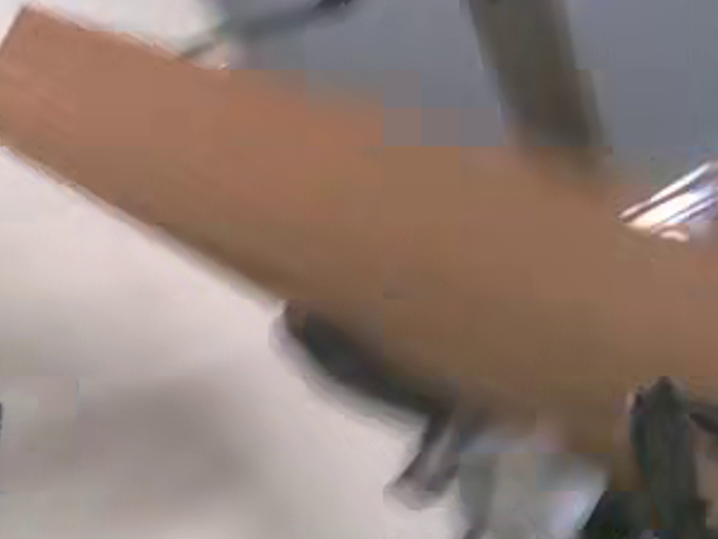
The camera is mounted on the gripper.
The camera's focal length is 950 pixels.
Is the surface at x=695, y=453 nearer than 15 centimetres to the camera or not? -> Yep
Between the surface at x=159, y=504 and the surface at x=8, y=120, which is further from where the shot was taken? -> surface at x=159, y=504
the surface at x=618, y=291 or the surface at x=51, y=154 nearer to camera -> surface at x=618, y=291
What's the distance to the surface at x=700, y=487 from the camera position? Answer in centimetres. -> 8.9
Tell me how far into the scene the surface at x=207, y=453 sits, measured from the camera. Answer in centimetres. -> 39.0
